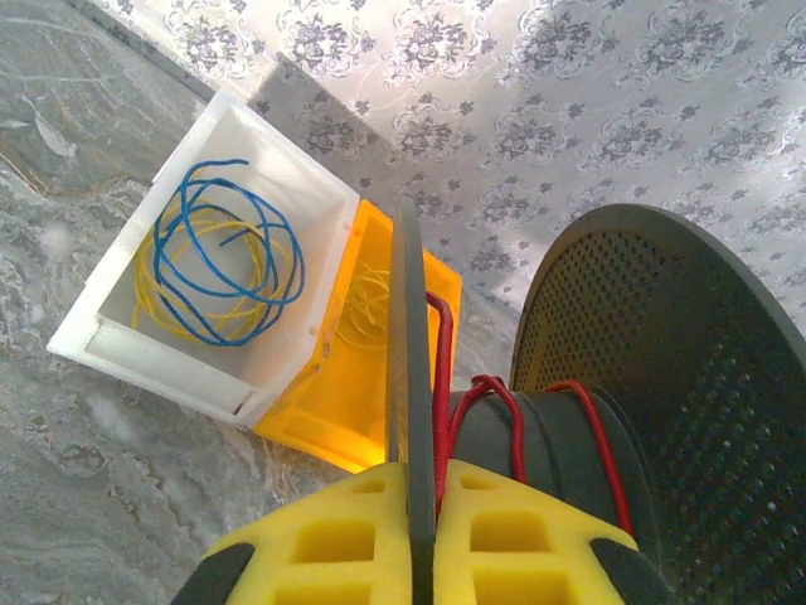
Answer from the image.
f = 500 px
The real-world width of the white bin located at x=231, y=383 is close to 12.1 cm.
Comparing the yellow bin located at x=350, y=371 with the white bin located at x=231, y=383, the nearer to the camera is the white bin.
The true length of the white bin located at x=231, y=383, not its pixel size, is 18.5 cm.
